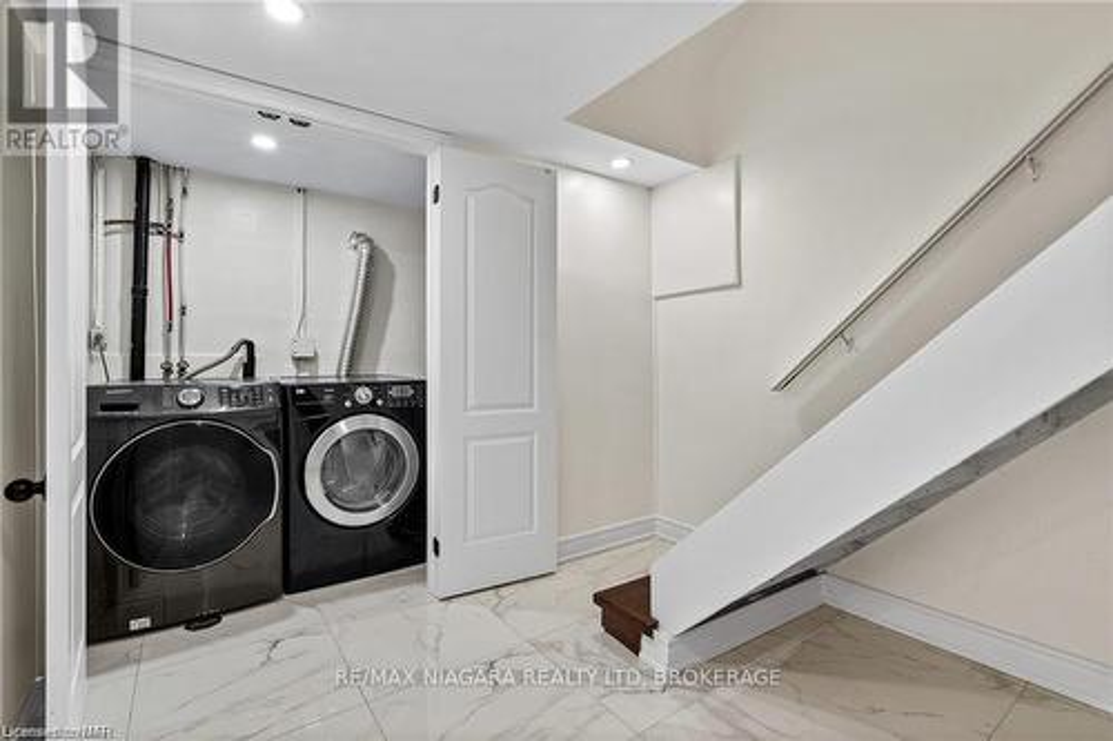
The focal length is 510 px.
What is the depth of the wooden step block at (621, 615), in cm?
198.6
